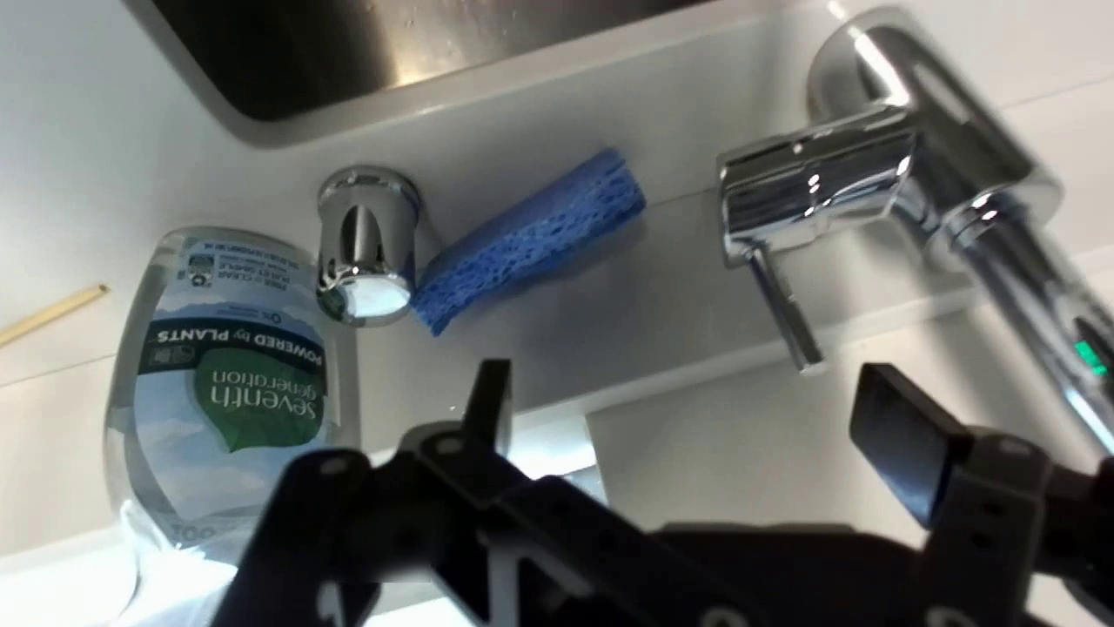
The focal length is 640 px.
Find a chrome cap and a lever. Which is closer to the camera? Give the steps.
Chrome cap: pixel (369, 244), depth ≈ 27.4 cm
Lever: pixel (788, 309), depth ≈ 24.4 cm
Depths: 24.4 < 27.4
Answer: lever
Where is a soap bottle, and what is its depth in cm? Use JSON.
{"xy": [235, 374], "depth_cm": 25.9}
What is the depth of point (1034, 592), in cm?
26.1
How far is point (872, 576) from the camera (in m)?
0.086
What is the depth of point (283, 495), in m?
0.099
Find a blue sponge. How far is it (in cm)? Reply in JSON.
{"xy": [532, 241], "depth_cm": 26.8}
